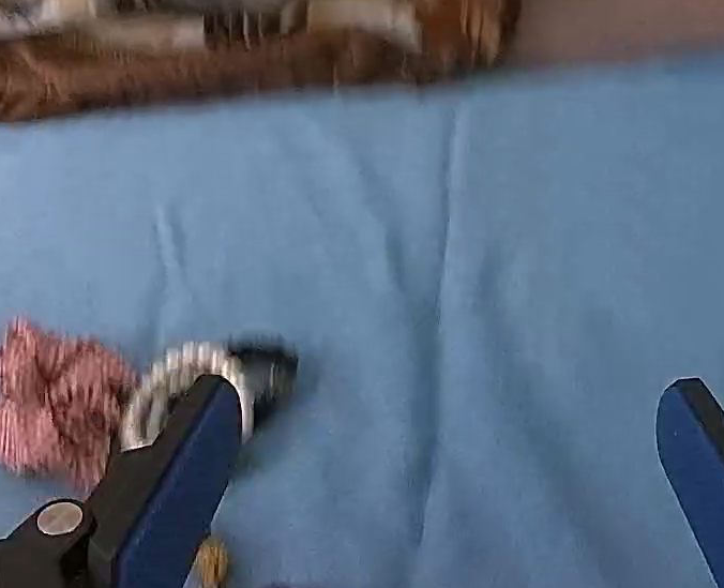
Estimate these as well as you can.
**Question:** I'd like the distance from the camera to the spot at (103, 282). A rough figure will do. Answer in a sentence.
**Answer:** Looking through the camera, the spot at (103, 282) is about 14 inches away.

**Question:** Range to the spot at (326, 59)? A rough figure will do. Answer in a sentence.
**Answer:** In camera coordinates, the spot at (326, 59) has a depth of 20 inches.

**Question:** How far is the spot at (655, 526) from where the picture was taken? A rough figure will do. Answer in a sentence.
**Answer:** The depth at the spot at (655, 526) is 8 inches.

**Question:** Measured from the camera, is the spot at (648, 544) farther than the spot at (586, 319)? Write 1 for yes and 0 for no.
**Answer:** 0

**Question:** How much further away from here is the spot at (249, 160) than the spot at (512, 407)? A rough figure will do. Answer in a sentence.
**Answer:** The additional distance from the camera to the spot at (249, 160), beyond the spot at (512, 407), is 7 inches.

